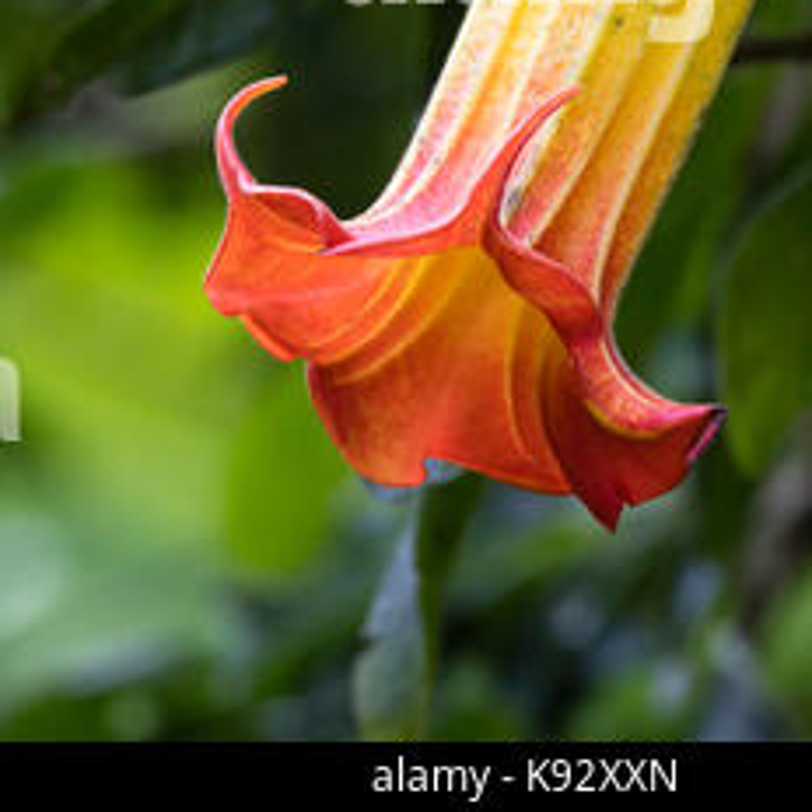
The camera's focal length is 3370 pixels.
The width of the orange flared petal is 6.7 cm.
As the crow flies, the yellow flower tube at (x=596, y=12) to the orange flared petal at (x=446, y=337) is 4.4 cm.
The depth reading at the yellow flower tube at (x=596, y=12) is 41.6 cm.
